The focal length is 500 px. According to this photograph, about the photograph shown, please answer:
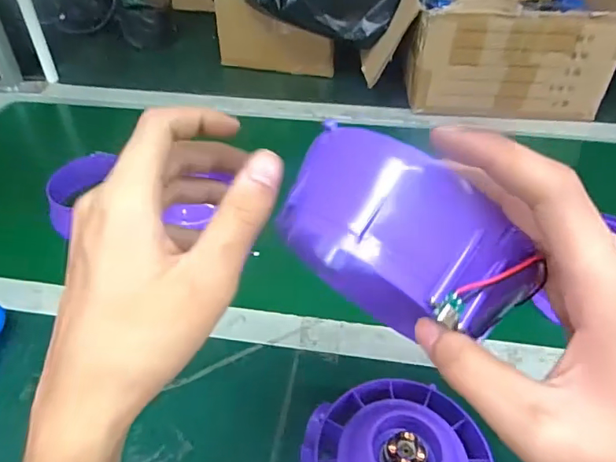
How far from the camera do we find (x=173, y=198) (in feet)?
0.851

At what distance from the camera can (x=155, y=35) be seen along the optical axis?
3.231 ft

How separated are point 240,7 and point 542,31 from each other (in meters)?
0.491

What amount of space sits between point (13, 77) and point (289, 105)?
0.503 m

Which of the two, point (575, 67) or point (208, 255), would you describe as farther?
point (575, 67)

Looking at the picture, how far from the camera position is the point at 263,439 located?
1.418 feet

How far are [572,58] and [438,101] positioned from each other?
19.3 cm

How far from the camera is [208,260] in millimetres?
196

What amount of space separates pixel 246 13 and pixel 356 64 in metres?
0.218

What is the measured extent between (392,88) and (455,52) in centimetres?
14.0

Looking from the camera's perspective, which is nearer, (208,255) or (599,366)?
(599,366)

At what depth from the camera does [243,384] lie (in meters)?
0.469

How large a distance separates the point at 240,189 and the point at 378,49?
26.41 inches

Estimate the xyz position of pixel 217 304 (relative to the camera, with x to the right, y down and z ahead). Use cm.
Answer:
(-3.7, 2.9, 19.9)

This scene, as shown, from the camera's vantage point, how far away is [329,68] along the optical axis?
0.880 metres

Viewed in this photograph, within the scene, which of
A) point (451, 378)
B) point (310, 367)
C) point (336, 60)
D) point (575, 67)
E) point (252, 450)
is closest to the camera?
point (451, 378)

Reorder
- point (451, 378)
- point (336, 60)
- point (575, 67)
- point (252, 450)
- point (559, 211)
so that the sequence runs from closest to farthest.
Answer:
point (559, 211) → point (451, 378) → point (252, 450) → point (575, 67) → point (336, 60)

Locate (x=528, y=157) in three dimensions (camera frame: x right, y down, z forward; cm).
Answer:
(7.3, -2.5, 16.7)

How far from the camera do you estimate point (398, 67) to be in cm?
82.6

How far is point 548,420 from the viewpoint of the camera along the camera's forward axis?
0.169 m

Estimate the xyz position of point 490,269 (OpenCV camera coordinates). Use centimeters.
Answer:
(7.3, 1.5, 20.6)

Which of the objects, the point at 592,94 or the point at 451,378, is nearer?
the point at 451,378

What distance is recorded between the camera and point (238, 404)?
0.455 meters
